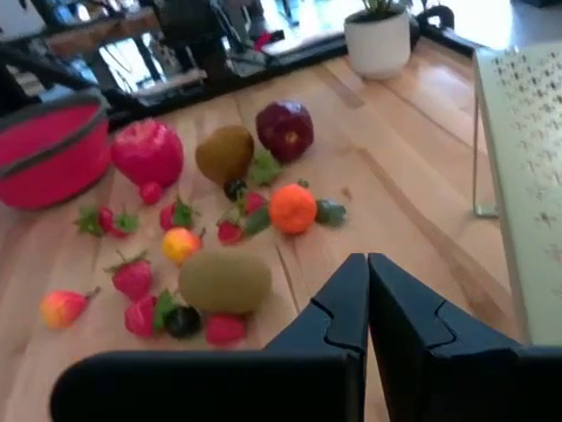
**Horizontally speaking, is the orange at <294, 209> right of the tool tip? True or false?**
False.

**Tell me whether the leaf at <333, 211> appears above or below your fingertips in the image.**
Above.

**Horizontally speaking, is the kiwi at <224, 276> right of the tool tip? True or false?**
False.

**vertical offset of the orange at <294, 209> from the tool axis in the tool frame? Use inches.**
down by 2.4

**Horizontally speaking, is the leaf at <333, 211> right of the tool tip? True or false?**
False.

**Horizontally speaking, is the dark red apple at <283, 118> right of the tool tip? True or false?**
False.

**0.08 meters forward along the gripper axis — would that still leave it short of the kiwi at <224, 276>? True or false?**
True.

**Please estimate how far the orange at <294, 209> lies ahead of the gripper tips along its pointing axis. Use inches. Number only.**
8.6

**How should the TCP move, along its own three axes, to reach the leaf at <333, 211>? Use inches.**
left by 0.6, down by 2.8, forward by 9.4

